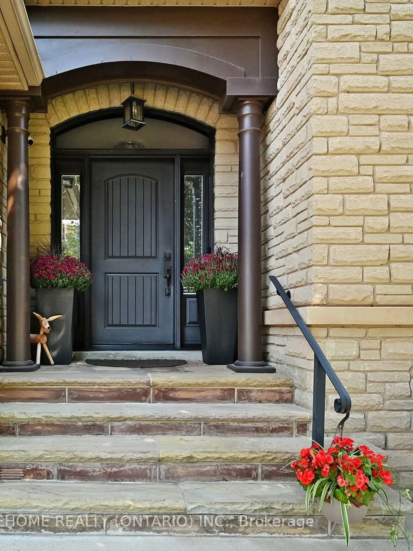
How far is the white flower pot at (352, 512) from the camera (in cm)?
223.2
